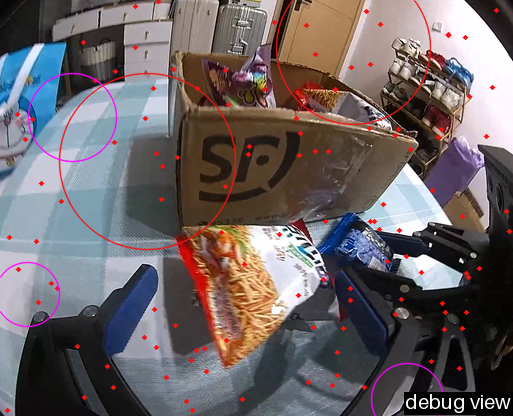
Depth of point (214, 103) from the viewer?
173mm from the camera.
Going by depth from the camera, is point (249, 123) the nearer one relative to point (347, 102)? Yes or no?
Yes
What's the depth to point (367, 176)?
Roughly 219mm from the viewpoint.
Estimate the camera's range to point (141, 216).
The camera is 228mm from point (141, 216).
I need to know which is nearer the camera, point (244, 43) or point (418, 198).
I'd say point (418, 198).
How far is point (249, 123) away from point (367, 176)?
Roughly 163mm.
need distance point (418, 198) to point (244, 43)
Looks like 2418mm.
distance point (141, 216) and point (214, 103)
The distance is about 155mm.
